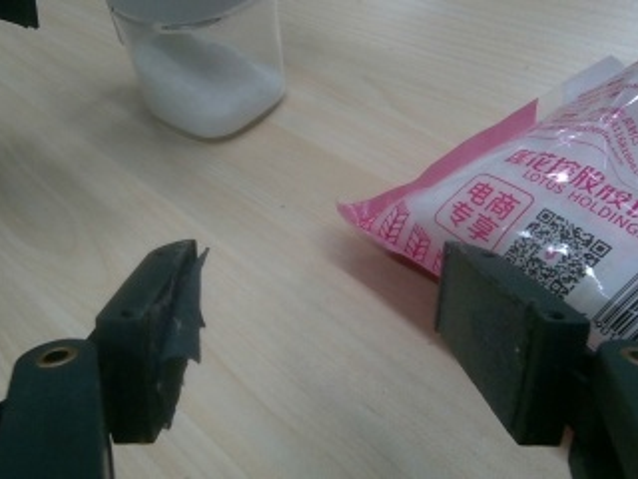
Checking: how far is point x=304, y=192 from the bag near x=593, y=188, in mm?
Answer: The distance from point x=304, y=192 to the bag near x=593, y=188 is 122 mm.
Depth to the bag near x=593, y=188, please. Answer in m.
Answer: The distance from the camera to the bag near x=593, y=188 is 0.141 m.
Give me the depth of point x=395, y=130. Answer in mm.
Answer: The estimated depth of point x=395, y=130 from the camera is 248 mm.
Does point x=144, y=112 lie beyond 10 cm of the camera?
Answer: Yes.
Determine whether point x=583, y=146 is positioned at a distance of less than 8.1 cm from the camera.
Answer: No.
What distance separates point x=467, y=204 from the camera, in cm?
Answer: The camera sees point x=467, y=204 at a depth of 15.9 cm.
